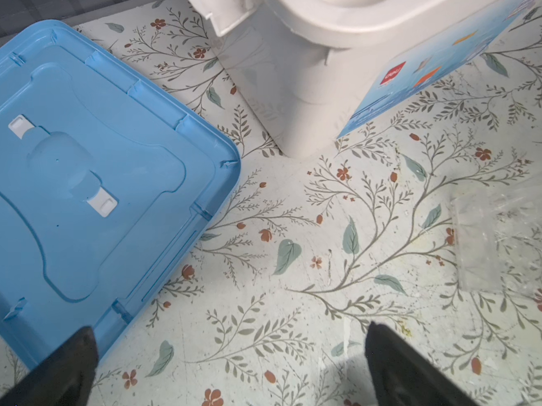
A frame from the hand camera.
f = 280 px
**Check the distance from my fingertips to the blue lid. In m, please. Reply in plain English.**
Approximately 0.26 m.

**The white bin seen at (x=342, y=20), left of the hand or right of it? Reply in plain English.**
Easy: right.

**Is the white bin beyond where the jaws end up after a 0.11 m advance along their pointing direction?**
no

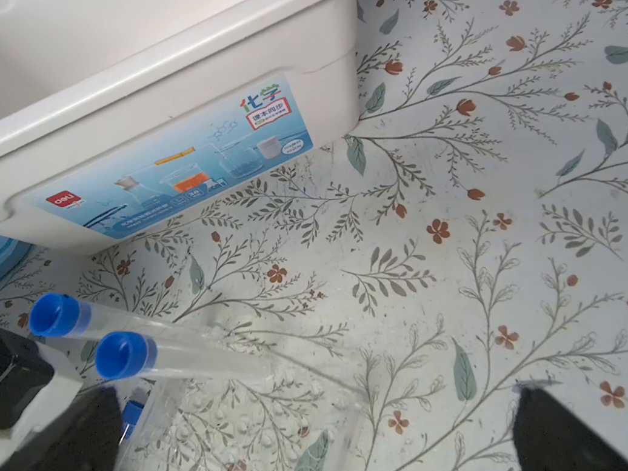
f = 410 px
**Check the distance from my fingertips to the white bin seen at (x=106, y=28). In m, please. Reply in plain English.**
Approximately 0.41 m.

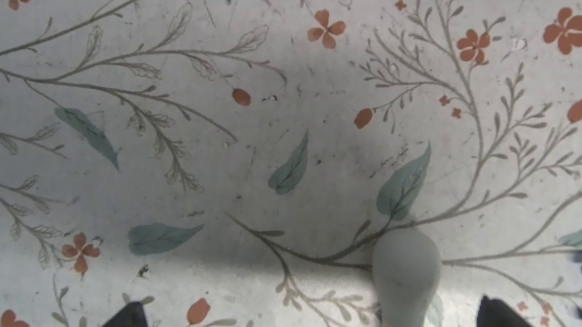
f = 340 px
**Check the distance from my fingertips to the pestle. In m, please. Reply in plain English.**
Approximately 0.05 m.

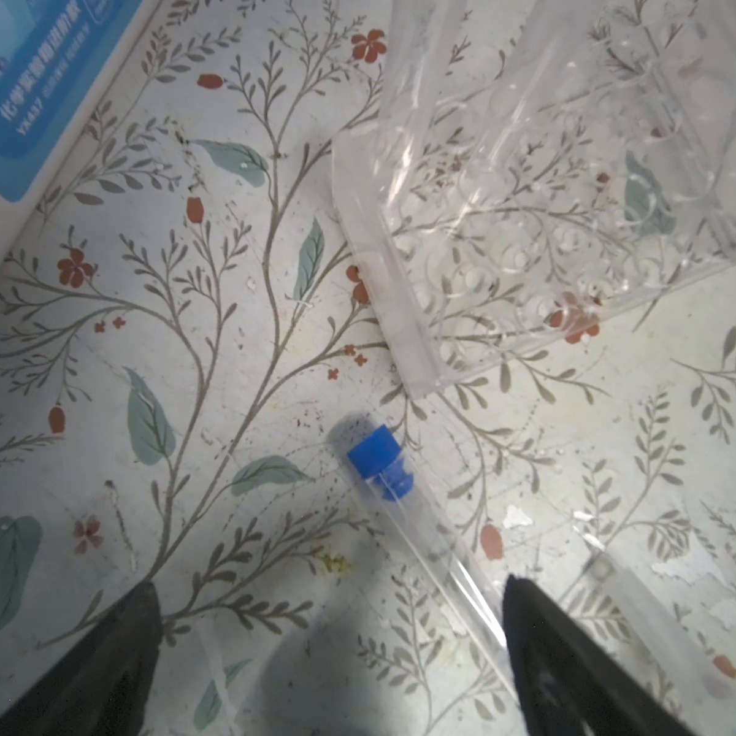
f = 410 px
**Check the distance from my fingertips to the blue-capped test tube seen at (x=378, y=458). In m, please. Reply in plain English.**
Approximately 0.05 m.

